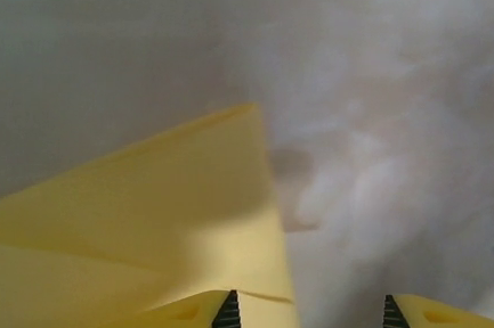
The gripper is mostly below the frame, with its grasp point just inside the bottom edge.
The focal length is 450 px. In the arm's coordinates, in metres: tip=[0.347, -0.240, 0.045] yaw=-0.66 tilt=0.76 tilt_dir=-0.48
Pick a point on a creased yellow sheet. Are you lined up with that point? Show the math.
Creased yellow sheet: pixel (168, 220)
Spot straight below the gripper: (239, 261)
Gap right in the image ≈ -0.018 m
Gap up in the image ≈ 0.018 m
Image right, in the arm's axes = (cos(yaw), sin(yaw)) = (cos(-0.66), sin(-0.66)) = (0.790, -0.613)
Image up, in the arm's axes = (-sin(yaw), cos(yaw)) = (0.613, 0.790)
Move = gap right * image right + gap up * image up = -0.018 * (0.790, -0.613) + 0.018 * (0.613, 0.790) = (-0.003, 0.025) m
New position = tip + move = (0.347, -0.240) + (-0.003, 0.025) = (0.344, -0.215) m
Length of the move = sqrt((-0.003)^2 + 0.025^2) = 0.025 m
Lined up (within 0.02 m)? 0.025 >= 0.02, so no
